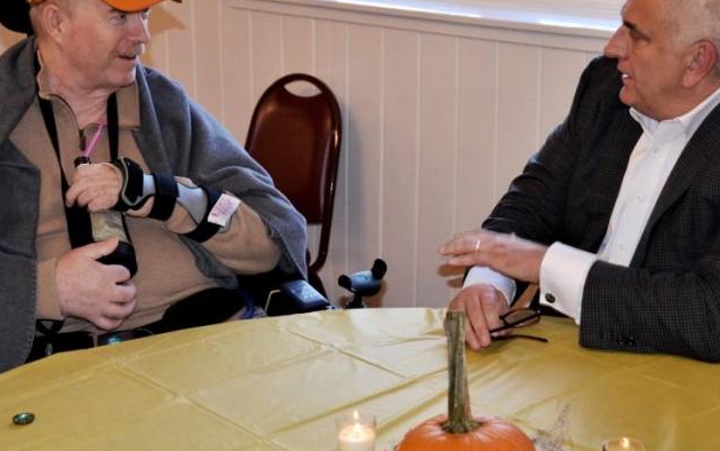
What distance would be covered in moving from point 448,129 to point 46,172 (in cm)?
138

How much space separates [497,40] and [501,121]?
0.77 ft

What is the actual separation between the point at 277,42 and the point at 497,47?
96 centimetres

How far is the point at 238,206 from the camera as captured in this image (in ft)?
8.56

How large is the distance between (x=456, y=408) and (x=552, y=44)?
203 cm

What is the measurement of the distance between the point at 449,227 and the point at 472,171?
0.69ft

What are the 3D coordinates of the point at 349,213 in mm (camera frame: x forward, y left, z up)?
(3896, 36, 40)

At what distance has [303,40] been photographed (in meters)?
3.90

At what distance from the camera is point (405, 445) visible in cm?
138

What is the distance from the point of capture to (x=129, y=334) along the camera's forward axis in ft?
8.07

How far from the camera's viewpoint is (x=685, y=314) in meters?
1.95

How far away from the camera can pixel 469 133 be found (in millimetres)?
3456

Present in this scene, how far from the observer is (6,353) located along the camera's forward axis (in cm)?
230

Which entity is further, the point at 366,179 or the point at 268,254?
the point at 366,179

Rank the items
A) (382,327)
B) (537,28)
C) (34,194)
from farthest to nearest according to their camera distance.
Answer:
(537,28) → (34,194) → (382,327)

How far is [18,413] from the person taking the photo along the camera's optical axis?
1.76 meters

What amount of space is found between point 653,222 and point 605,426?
24.6 inches

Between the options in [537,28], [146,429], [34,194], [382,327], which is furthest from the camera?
[537,28]

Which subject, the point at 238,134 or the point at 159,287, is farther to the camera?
the point at 238,134

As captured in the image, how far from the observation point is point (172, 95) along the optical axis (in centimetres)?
271

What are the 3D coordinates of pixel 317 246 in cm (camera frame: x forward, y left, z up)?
(400, 15, -7)

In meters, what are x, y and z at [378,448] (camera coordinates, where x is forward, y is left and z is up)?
(1.63, -0.03, -0.31)
